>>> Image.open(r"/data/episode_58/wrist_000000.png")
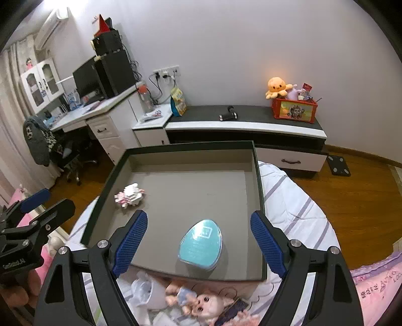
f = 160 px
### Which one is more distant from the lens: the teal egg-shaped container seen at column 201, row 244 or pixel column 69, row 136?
pixel column 69, row 136

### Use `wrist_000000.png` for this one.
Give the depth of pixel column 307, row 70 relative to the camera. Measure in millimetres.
768

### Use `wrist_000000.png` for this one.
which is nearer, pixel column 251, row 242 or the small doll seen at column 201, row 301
small doll seen at column 201, row 301

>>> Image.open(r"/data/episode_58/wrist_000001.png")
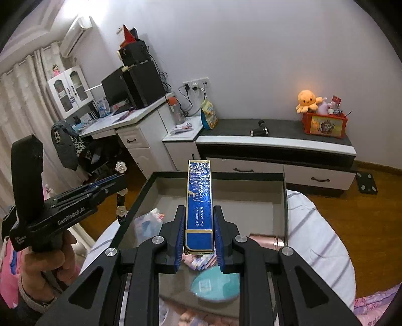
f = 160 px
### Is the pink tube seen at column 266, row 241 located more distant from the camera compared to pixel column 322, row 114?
no

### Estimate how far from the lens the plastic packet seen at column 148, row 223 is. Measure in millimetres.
199

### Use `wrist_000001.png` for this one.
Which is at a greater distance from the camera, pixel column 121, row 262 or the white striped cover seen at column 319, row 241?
white striped cover seen at column 319, row 241

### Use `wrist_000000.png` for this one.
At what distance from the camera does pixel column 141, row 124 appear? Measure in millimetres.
1173

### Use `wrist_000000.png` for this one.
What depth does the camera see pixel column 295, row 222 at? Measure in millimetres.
206

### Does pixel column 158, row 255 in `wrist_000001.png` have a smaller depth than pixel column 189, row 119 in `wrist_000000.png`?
yes

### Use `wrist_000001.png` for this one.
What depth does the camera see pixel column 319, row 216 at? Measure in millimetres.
208

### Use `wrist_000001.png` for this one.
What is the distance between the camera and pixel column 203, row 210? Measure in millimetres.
110

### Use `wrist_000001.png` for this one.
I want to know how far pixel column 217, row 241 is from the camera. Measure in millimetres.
87

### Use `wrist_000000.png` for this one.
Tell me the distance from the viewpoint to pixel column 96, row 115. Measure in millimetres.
944

